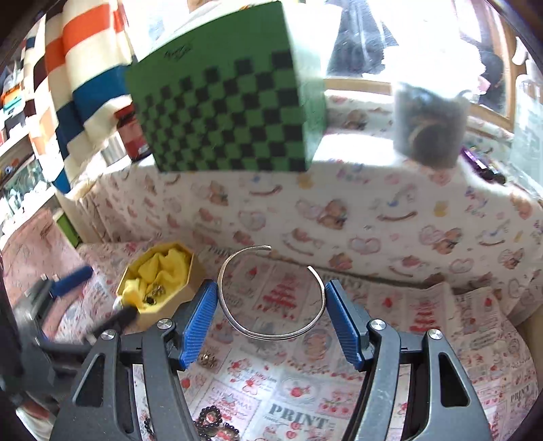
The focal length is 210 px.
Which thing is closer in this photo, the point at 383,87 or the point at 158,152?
the point at 158,152

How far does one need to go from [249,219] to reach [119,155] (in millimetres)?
368

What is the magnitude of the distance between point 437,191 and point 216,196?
0.234 meters

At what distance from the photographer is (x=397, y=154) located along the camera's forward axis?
16.3cm

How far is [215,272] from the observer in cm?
27.9

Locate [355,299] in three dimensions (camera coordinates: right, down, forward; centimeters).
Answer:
(9.7, 8.2, 22.0)

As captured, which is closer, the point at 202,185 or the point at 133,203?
the point at 202,185

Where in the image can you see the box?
(176, 299)

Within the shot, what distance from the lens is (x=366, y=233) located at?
198 millimetres

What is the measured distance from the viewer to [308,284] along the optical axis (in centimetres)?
24.6

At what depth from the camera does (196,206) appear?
269 millimetres

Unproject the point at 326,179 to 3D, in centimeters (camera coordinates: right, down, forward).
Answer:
(4.9, -4.4, 17.6)

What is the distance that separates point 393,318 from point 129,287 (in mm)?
305

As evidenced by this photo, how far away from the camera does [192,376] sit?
0.166 metres

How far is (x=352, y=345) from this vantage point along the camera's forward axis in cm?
6.7

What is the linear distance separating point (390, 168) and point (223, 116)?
0.463 ft

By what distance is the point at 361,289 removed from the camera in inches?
8.96
